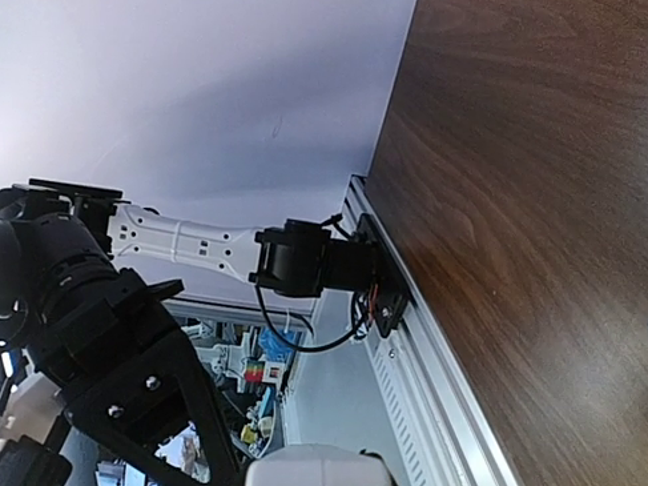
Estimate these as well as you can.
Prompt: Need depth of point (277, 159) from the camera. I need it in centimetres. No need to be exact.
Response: Close to 70cm.

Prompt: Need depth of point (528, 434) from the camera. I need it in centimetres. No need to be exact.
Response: Close to 26cm.

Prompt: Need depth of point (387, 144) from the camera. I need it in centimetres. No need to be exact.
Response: Close to 61cm.

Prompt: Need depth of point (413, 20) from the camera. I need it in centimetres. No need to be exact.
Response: Close to 56cm.

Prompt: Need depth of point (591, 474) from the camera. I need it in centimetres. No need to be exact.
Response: Close to 20cm.

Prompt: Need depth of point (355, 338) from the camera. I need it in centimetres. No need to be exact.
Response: Close to 59cm.

